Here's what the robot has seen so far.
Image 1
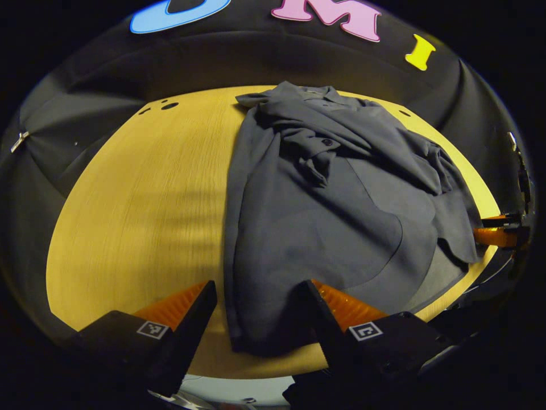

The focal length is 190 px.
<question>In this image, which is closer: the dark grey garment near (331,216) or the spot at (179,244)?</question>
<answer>spot at (179,244)</answer>
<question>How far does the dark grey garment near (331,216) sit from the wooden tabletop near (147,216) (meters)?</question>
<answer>0.204</answer>
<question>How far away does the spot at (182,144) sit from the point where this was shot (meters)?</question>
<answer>0.267</answer>
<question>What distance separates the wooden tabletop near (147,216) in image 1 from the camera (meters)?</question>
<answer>0.174</answer>
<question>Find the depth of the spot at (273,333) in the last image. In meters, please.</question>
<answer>0.107</answer>
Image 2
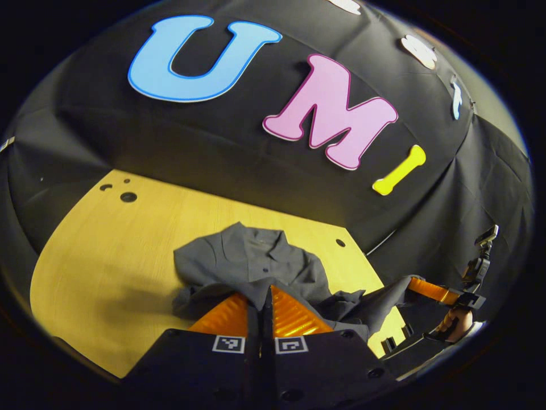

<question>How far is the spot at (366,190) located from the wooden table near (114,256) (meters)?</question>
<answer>0.850</answer>
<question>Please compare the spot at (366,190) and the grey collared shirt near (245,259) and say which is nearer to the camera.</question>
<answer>grey collared shirt near (245,259)</answer>
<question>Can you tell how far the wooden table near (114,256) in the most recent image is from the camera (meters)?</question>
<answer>0.270</answer>
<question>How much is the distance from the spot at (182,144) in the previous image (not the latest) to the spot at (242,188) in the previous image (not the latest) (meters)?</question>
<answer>0.168</answer>
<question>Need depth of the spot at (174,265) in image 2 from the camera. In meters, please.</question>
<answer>0.343</answer>
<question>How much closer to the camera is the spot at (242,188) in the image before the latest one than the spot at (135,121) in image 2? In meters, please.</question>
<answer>0.134</answer>
